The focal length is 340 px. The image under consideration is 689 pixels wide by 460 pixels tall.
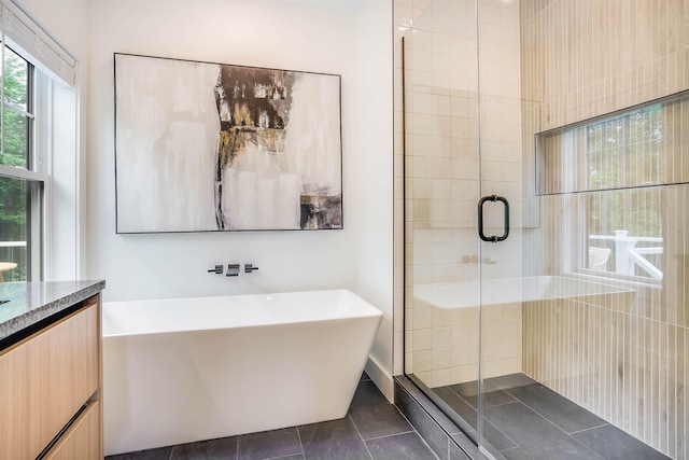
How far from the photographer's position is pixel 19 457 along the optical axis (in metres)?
0.79

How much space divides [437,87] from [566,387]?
6.06 ft

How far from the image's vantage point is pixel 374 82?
2.47 m

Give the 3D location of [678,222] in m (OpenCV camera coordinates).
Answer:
(1.36, -0.03, 1.38)

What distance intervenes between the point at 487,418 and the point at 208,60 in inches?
111

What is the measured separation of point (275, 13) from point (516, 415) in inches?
120

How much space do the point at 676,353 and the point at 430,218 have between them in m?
1.26

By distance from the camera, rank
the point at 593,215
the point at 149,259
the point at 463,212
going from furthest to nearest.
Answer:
1. the point at 149,259
2. the point at 463,212
3. the point at 593,215

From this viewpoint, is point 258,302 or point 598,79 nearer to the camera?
point 598,79

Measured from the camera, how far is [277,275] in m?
2.61

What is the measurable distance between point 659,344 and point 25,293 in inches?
95.0

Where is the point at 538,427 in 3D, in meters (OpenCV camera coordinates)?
(0.94, 0.95, 1.64)

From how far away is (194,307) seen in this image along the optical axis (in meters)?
2.30

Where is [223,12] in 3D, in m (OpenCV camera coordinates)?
(-0.88, -1.58, 2.48)

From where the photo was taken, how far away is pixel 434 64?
6.83 ft

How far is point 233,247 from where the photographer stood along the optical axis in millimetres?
2525

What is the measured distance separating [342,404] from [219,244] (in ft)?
4.57

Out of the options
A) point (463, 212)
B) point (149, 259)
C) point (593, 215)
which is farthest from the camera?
point (149, 259)

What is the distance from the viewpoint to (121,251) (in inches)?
92.0

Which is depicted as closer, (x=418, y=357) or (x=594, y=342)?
(x=594, y=342)

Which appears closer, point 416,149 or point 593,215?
point 593,215

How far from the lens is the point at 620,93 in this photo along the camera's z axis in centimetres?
158

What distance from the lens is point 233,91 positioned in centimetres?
246
